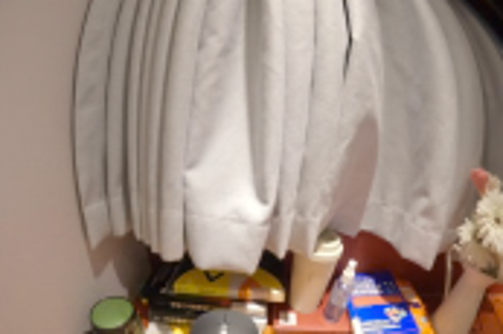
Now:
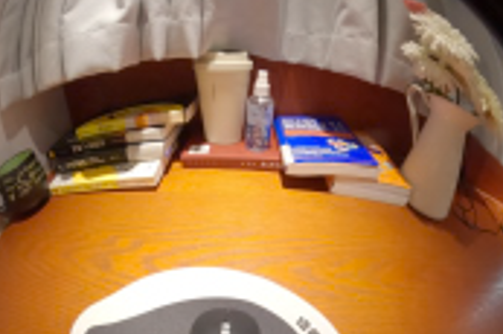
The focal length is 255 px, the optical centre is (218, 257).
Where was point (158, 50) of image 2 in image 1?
[283, 249]
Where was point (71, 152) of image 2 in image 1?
[168, 306]
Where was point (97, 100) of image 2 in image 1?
hidden
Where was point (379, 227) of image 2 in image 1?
out of view
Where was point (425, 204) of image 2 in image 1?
out of view
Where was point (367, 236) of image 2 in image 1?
out of view
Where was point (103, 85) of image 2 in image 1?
hidden
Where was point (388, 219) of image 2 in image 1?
out of view
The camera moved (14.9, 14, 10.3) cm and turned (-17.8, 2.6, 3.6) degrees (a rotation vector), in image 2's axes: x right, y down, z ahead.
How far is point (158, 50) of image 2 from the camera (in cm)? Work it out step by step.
Same point in image 1: (283, 249)
Lens distortion: too large to triangulate
Depth by eye: about 23.6 cm
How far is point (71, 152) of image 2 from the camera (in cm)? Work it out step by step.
Same point in image 1: (168, 306)
Lens distortion: too large to triangulate
Depth by eye: about 36.7 cm
